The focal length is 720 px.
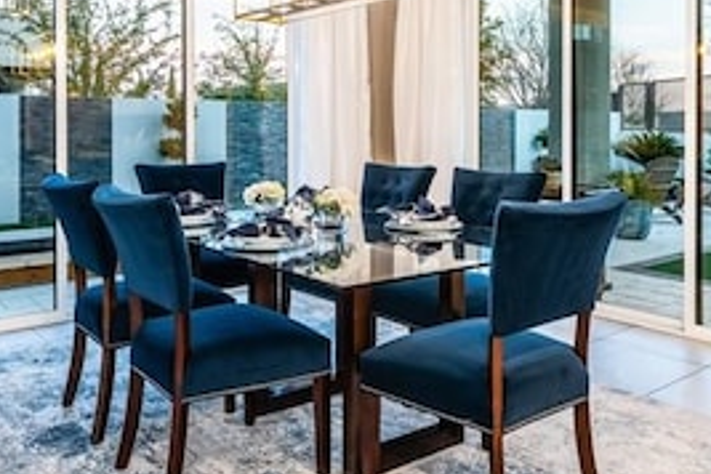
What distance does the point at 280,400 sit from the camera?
3048 mm

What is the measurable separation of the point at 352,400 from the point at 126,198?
1.01m

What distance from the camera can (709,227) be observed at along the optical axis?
396cm

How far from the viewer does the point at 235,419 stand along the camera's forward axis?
3.05m

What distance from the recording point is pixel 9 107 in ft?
13.7

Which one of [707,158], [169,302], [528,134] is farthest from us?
[528,134]

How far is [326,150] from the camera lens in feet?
17.3

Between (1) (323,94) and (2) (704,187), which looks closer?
(2) (704,187)

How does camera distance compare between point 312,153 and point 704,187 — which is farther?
point 312,153

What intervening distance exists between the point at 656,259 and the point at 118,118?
3.39 metres

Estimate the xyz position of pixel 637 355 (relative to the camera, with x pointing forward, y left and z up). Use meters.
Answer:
(3.77, -1.44, -0.58)

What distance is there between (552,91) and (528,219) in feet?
9.81

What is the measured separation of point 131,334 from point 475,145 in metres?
3.20

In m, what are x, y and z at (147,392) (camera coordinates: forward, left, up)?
(3.25, 0.89, -0.64)

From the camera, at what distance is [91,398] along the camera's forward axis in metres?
3.26

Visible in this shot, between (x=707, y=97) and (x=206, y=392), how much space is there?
3.08 meters

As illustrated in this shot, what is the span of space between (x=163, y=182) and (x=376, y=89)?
226cm

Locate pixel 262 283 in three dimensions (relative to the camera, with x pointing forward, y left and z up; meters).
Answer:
(3.03, 0.38, -0.17)

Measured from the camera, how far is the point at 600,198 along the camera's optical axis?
2.14 meters

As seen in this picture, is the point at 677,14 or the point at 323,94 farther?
the point at 323,94

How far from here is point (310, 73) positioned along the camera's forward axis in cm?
522

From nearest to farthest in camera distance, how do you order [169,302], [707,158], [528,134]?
[169,302]
[707,158]
[528,134]

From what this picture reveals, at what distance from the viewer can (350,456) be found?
2.53 metres
